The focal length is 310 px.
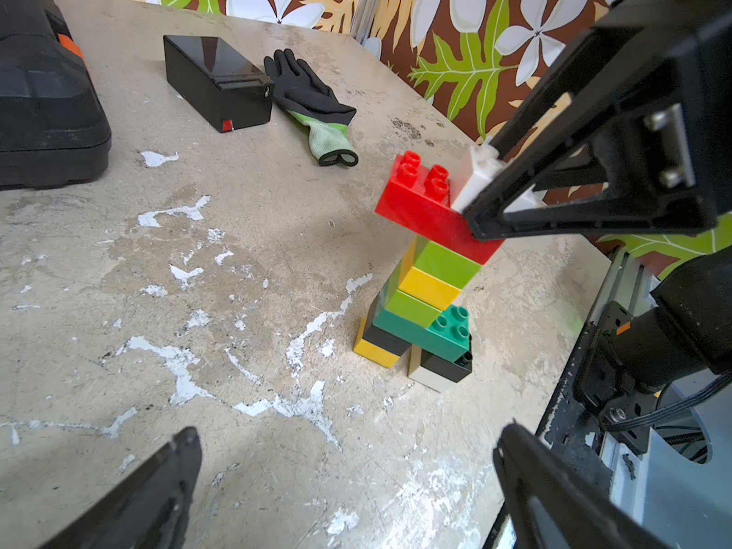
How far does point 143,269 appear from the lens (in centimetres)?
21.2

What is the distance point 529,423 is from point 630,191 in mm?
212

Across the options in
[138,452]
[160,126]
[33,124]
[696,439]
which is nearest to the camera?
[138,452]

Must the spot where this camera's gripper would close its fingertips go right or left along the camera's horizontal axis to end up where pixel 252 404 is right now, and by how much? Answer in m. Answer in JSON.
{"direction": "left", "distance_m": 0.068}

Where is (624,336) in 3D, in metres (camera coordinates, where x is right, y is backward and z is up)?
(0.275, -0.339, -0.061)

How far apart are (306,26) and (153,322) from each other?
730mm

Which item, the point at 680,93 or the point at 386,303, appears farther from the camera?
the point at 386,303

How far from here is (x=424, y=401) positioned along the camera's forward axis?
0.789 feet

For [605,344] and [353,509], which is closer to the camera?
[353,509]

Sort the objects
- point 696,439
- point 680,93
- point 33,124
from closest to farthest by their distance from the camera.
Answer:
point 680,93, point 33,124, point 696,439

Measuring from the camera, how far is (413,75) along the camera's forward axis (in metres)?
0.731

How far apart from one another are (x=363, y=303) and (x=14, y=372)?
0.216 metres

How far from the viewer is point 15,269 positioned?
0.181 m

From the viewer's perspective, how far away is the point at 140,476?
0.071 m

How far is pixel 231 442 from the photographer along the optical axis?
0.176m

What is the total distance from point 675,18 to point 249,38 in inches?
22.59

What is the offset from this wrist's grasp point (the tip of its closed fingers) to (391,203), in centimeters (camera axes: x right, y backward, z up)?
(1.5, -5.5, 8.2)

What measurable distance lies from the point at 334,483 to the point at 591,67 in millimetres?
236

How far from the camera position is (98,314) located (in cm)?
18.5

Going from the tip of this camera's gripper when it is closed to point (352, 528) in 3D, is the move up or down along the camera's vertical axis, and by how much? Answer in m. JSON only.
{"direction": "down", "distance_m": 0.086}

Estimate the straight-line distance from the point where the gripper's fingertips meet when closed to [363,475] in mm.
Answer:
120

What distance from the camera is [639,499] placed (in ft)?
0.858

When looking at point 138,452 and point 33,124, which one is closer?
point 138,452

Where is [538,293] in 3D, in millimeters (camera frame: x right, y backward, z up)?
(213, -388, -22)

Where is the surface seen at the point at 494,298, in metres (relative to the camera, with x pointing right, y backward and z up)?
(0.143, -0.349, -0.025)

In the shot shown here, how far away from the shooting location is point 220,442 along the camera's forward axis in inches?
6.86

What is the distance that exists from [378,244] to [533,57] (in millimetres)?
511
